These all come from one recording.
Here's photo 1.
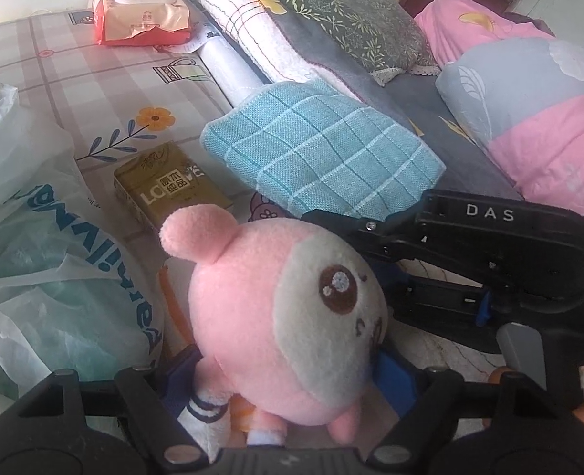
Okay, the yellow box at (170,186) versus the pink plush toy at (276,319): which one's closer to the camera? The pink plush toy
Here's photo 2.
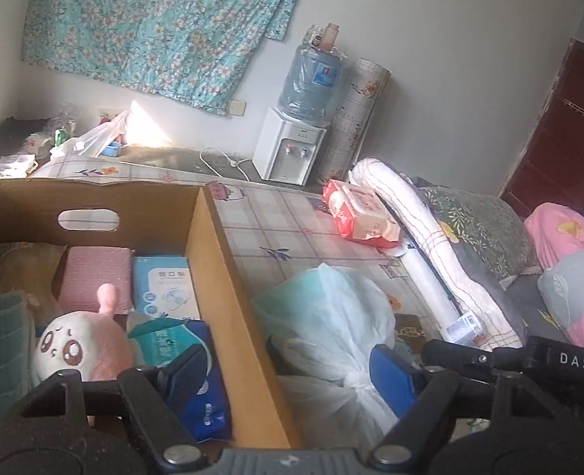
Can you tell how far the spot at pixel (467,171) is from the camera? 265 cm
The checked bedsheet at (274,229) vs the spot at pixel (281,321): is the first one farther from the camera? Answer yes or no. Yes
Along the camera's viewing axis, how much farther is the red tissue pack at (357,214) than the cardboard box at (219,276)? 32 cm
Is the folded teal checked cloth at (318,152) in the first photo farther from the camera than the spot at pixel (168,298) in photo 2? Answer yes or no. No
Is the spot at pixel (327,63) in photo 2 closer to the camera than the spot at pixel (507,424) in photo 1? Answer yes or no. No
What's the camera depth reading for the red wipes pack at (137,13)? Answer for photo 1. 33 cm
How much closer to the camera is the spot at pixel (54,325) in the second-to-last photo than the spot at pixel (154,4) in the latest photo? 134 cm
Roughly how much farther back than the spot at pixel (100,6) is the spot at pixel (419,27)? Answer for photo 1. 37 cm
